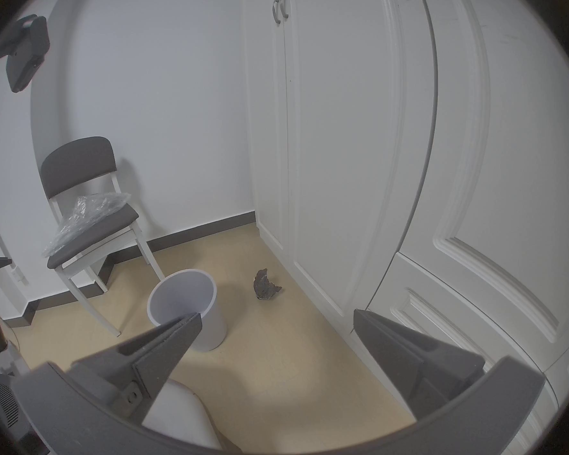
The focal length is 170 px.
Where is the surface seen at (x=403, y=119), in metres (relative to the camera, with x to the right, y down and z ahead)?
(0.187, -0.168, 0.197)

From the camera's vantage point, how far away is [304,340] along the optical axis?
536 mm

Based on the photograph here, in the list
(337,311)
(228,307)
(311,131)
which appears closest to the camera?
(311,131)

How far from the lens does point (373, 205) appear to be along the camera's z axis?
30.4cm

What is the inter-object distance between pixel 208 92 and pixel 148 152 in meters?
0.472

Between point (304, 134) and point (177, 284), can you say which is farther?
point (177, 284)

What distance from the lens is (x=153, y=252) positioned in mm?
936

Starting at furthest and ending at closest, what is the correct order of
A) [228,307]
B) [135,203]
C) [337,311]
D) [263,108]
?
[135,203] > [228,307] > [263,108] > [337,311]

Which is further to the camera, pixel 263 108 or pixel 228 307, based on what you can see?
pixel 228 307

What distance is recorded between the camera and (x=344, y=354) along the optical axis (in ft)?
1.570

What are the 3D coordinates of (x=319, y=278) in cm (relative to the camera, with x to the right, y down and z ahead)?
(12.2, 17.5, 55.9)

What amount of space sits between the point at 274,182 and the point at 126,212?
23.90 inches

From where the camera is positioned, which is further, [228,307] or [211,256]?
[211,256]

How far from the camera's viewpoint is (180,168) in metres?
0.838

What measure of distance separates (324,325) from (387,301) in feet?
1.181

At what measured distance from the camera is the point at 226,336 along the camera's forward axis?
0.536 metres

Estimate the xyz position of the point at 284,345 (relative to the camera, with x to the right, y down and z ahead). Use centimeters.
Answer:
(0.6, 42.6, 51.9)

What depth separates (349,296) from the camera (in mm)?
434

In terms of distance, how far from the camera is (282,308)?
0.656 meters

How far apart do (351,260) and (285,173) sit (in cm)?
35.8

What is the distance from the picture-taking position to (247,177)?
1085mm

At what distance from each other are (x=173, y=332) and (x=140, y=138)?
107.0 cm

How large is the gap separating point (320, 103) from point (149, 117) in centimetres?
89.6
